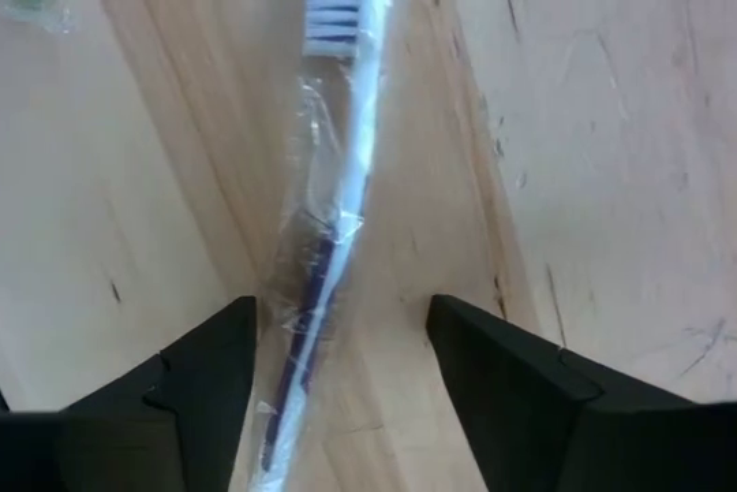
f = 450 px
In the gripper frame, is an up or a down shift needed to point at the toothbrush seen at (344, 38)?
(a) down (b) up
(b) up
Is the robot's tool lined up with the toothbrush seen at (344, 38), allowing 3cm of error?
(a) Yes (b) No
(b) No
